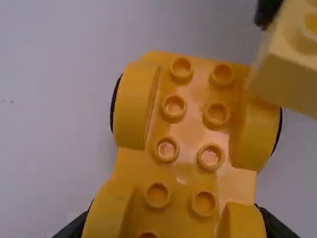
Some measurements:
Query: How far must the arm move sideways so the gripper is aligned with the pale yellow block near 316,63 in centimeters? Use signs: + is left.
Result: -4
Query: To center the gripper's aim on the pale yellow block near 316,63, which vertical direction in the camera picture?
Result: up
